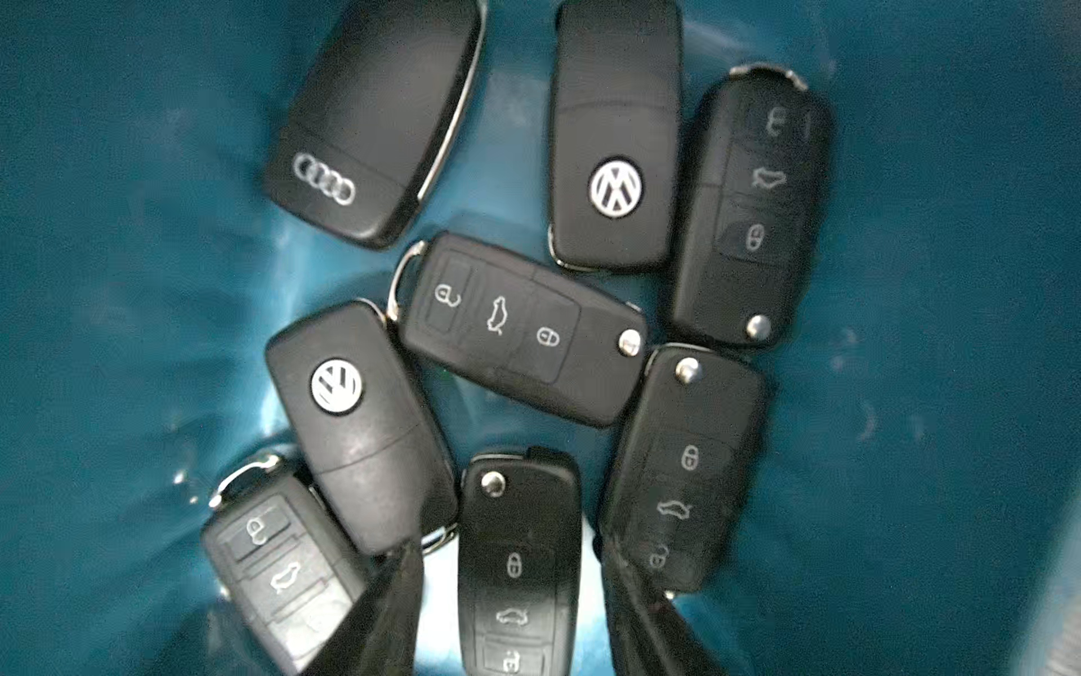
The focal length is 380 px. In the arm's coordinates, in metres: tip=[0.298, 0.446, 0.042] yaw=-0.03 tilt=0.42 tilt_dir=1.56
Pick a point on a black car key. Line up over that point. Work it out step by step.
Black car key: pixel (519, 545)
Spot straight below the gripper: (528, 556)
Error right in the image ~ -0.002 m
Error up in the image ~ 0.003 m
Image right, in the arm's axes = (cos(yaw), sin(yaw)) = (cos(-0.03), sin(-0.03)) = (1.000, -0.030)
Image up, in the arm's axes = (-sin(yaw), cos(yaw)) = (0.030, 1.000)
Move = error right * image right + error up * image up = -0.002 * (1.000, -0.030) + 0.003 * (0.030, 1.000) = (-0.002, 0.003) m
Target = tip + move = (0.298, 0.446) + (-0.002, 0.003) = (0.296, 0.449) m
Length of the move = sqrt((-0.002)**2 + 0.003**2) = 0.004 m
Lined up before the move (within 0.02 m)? 0.004 < 0.02, so yes
